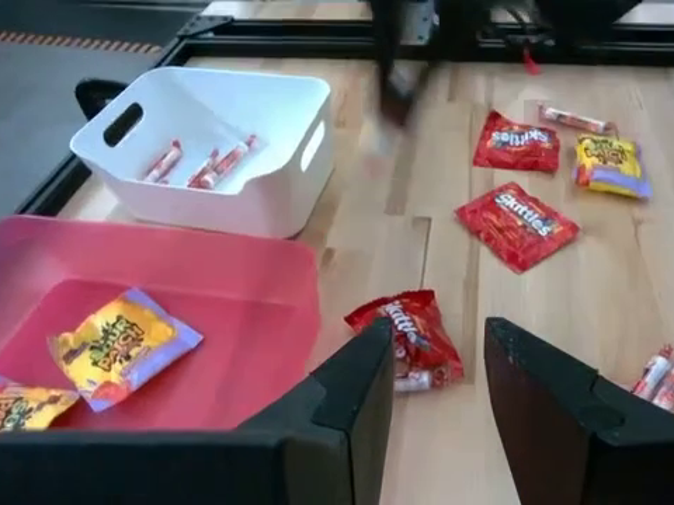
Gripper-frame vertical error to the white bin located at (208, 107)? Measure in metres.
For the arm to point straight at the white bin located at (208, 107), its up/down shift in the gripper's own frame is 0.041 m up.

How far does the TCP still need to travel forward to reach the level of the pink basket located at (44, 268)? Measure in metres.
Counting only the direction the gripper points, the pink basket located at (44, 268) is ahead of the jaw tips by 0.246 m.

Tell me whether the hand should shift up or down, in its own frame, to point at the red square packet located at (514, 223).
To aim directly at the red square packet located at (514, 223), the end effector must shift, in its own frame, down.

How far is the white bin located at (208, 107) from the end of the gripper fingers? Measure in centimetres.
The white bin located at (208, 107) is located 44.8 cm from the end effector's fingertips.

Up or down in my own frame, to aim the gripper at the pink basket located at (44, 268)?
In the end effector's frame, pointing straight at the pink basket located at (44, 268) requires the gripper to move down.

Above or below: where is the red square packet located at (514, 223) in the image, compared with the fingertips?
In the image, the red square packet located at (514, 223) is above the fingertips.

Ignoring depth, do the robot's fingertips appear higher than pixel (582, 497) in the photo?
Yes.

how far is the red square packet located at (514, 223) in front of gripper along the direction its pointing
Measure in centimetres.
Only counting the approach direction, the red square packet located at (514, 223) is forward of the fingertip plane by 28.3 cm.

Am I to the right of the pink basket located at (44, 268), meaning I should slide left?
Yes

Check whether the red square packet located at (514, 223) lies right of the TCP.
Yes

